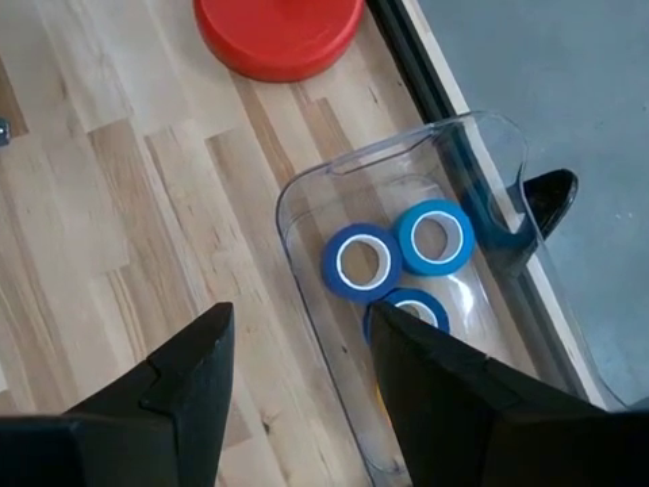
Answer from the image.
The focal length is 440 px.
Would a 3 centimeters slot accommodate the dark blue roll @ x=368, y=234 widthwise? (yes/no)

No

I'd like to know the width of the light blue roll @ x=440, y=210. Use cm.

About 6.0 centimeters

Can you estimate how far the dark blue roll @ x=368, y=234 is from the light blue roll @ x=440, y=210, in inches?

About 2.4 inches

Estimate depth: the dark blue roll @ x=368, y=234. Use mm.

About 344 millimeters

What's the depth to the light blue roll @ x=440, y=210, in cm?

About 34.8 centimeters

